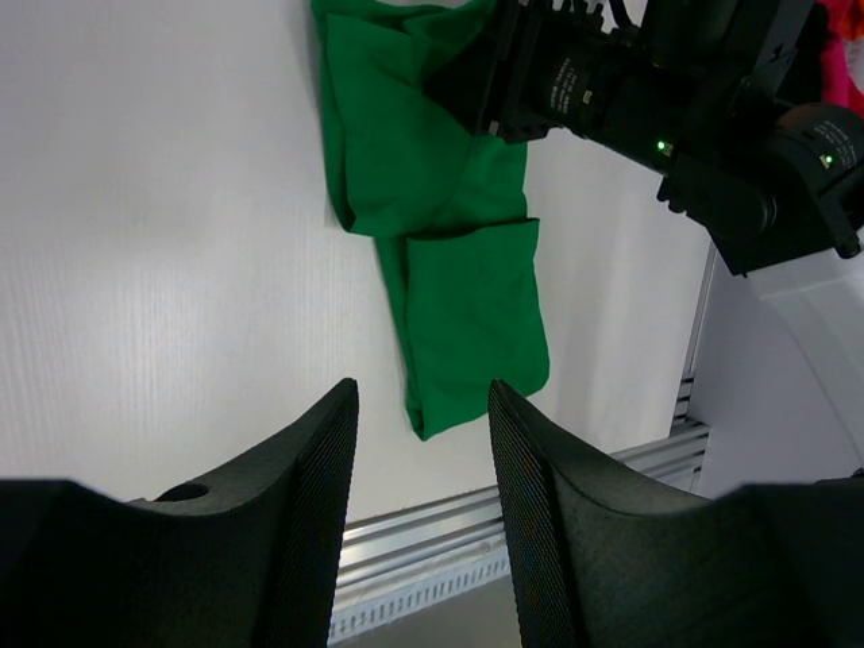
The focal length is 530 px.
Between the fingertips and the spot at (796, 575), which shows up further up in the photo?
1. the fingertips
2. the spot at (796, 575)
1.
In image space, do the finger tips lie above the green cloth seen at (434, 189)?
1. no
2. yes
1.
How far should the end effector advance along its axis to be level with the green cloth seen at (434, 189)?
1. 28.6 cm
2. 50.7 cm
1.
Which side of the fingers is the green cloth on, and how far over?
0.6 cm right
